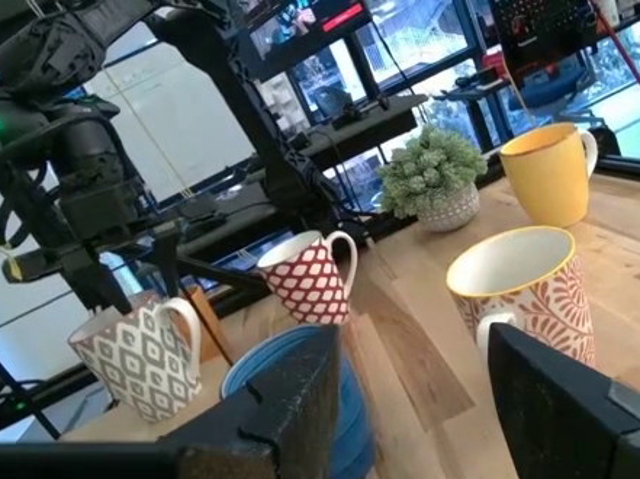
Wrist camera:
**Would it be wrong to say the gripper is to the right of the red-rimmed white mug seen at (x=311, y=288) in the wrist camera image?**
No.

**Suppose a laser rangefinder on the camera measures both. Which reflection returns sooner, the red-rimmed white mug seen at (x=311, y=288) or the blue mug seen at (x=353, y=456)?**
The blue mug.

